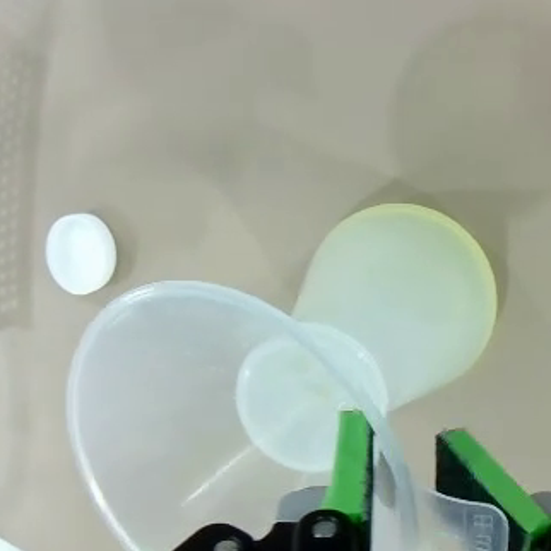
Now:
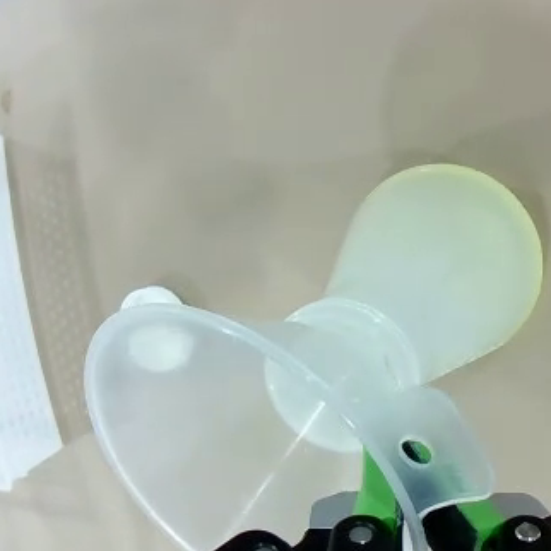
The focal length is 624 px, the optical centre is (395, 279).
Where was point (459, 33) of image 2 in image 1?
[470, 78]
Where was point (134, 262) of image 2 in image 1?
[79, 183]
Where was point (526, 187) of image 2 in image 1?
[481, 247]
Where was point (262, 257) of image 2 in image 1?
[208, 224]
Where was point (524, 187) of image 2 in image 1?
[480, 247]
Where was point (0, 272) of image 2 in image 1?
out of view
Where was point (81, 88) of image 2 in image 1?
out of view
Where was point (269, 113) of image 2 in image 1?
[257, 87]
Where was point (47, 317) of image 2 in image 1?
out of view
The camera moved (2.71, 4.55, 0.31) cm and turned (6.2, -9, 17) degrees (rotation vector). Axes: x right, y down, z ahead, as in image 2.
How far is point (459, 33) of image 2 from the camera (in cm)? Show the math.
Match in image 1: (470, 78)
Lens distortion: too large to triangulate
Depth by eye ≈ 31.7 cm
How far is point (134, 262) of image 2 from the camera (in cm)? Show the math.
Match in image 1: (79, 183)
Lens distortion: too large to triangulate
Depth by eye ≈ 40.6 cm
